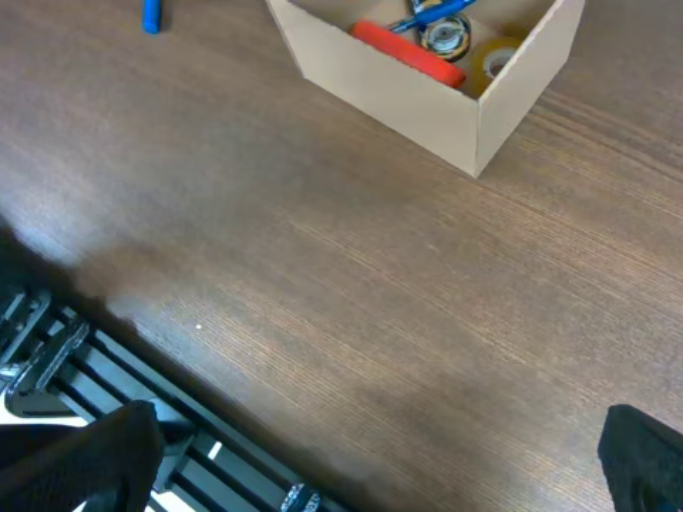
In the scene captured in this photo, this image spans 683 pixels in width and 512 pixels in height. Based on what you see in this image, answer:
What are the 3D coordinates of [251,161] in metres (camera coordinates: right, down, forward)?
(-0.080, -0.085, 0.425)

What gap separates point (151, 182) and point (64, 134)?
127 millimetres

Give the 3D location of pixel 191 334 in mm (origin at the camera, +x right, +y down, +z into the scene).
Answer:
(-122, 65, 390)

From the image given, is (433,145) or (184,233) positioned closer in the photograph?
(433,145)

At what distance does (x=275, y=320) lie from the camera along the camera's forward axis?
0.374 metres

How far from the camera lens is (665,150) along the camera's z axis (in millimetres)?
332

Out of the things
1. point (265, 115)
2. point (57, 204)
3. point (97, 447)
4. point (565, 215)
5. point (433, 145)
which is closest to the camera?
point (97, 447)

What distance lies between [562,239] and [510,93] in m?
0.115

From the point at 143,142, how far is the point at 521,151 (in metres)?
0.352

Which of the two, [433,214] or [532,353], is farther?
[433,214]

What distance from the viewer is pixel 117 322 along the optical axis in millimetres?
411

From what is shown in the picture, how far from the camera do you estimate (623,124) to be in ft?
1.137

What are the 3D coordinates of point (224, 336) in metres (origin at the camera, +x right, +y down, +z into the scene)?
(-0.094, 0.065, 0.382)

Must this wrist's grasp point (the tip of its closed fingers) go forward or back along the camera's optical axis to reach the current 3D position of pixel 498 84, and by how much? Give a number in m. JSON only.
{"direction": "forward", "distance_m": 0.180}

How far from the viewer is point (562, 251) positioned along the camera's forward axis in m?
0.331

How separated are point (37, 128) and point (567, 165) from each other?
518mm

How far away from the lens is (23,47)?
547 millimetres

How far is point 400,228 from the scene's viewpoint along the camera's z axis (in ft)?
1.213

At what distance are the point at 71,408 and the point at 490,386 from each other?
1.067 feet

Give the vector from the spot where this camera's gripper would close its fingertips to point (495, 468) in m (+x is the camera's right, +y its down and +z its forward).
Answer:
(0.096, 0.109, 0.208)

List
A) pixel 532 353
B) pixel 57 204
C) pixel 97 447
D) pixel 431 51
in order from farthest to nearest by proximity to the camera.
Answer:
1. pixel 57 204
2. pixel 431 51
3. pixel 532 353
4. pixel 97 447

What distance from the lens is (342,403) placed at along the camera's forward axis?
342 millimetres

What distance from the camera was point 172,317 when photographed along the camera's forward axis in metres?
0.399

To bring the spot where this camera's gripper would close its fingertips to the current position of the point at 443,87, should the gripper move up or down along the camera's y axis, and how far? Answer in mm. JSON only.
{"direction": "up", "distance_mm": 139}

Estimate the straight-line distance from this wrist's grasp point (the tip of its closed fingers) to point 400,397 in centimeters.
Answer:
25.0

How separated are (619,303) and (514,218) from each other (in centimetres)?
9.7
